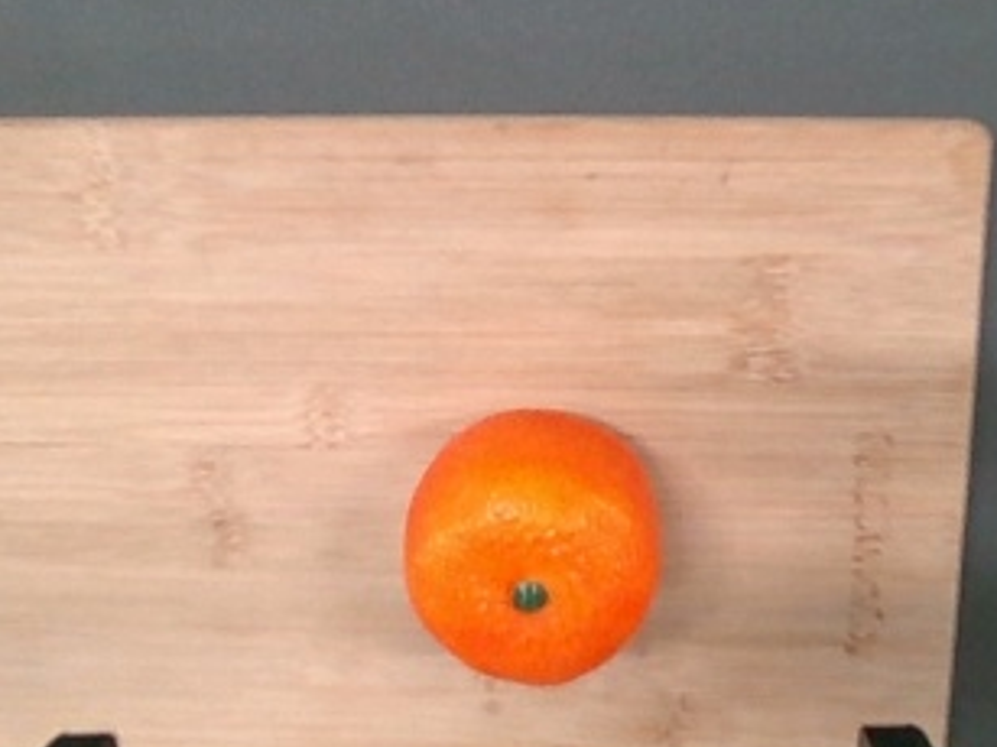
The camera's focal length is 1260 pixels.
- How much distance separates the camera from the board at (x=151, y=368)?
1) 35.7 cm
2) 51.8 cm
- 1)
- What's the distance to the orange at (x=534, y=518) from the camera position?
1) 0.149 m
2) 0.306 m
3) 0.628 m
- 2)
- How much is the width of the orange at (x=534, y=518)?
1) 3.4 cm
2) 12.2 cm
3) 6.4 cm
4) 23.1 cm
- 3)
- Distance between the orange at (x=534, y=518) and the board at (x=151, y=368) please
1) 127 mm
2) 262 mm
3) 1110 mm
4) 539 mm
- 1)
